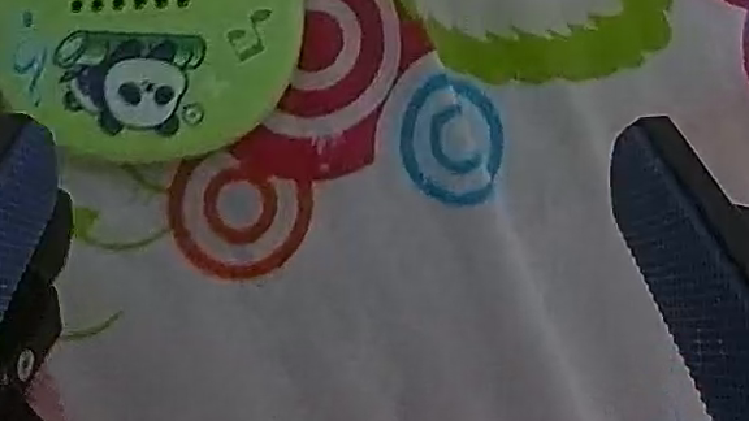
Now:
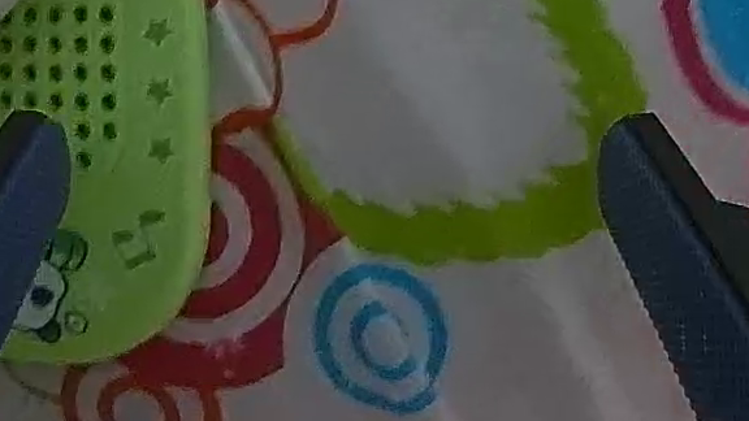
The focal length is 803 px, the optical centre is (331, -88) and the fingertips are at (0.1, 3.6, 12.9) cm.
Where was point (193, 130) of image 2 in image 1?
out of view
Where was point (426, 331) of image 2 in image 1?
[489, 135]
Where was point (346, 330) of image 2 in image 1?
[427, 128]
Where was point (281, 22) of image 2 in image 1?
out of view
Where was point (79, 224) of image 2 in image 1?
[201, 27]
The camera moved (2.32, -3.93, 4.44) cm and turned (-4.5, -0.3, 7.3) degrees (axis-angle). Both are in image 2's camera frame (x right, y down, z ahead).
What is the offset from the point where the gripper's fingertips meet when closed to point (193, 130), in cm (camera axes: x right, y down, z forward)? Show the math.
Same point in image 1: out of view, so can't triangulate
Estimated depth ≈ 12.2 cm
Right of the camera = (x − centre x) × depth / focal length = (193 − 331) × 12.2 / 803 = -2.1 cm
Down from the camera = (y − centre y) × depth / focal length = (130 − (-88)) × 12.2 / 803 = 3.3 cm
From the fingertips = (right, down, depth) − fingertips = (-2.1, 3.3, 12.2) − (0.1, 3.6, 12.9) = (-2.2, -0.3, -0.7) cm
Between the fingers? maybe
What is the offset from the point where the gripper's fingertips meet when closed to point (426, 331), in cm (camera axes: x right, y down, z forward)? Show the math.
Same point in image 1: (489, 135)
Lens distortion: too large to triangulate
Estimated depth ≈ 11.9 cm
Right of the camera ≈ 1.6 cm
Down from the camera ≈ 6.9 cm
From the fingertips = (right, down, depth) − fingertips = (1.6, 6.9, 11.9) − (0.1, 3.6, 12.9) = (1.5, 3.3, -1.0) cm
Between the fingers? no
